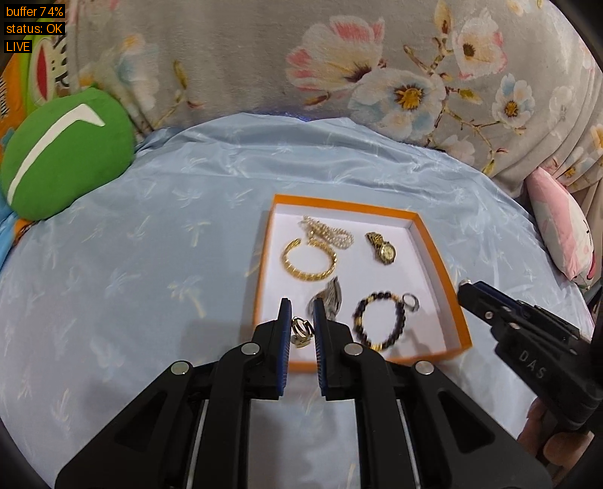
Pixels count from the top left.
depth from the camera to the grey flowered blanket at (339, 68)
about 34.5 cm
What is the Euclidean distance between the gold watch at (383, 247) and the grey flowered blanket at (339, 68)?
about 35.1 cm
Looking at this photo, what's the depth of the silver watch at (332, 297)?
about 21.8 cm
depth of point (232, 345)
about 18.0 cm
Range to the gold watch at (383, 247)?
about 26.9 cm
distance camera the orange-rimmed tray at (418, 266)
about 27.3 cm
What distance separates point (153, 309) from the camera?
about 18.7 cm
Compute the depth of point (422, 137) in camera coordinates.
about 47.7 cm
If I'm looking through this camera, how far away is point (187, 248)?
about 24.9 cm
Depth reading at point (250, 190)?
about 34.5 cm
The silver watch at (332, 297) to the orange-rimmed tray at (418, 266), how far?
about 13.5 cm
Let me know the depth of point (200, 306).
about 20.2 cm
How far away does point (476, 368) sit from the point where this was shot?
about 17.3 cm
